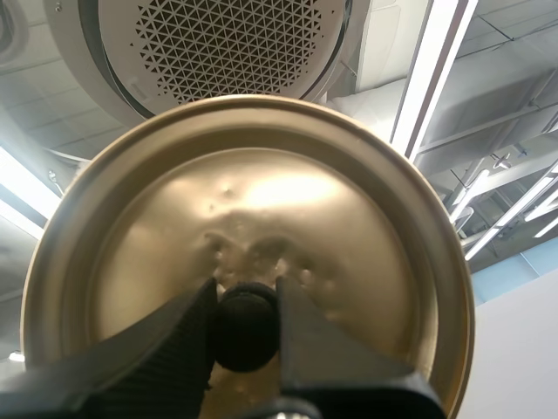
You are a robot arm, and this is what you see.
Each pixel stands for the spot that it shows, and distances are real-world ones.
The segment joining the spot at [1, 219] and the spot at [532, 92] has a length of 12.0 feet.
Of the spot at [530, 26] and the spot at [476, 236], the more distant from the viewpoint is the spot at [476, 236].
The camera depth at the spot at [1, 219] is 4.7 feet.
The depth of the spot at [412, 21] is 7.8 feet.
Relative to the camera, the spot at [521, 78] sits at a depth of 8.5 feet.
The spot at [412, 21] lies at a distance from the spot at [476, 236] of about 14.9 feet.
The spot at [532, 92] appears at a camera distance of 9.1 feet.
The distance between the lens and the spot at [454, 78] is 8.7 feet.
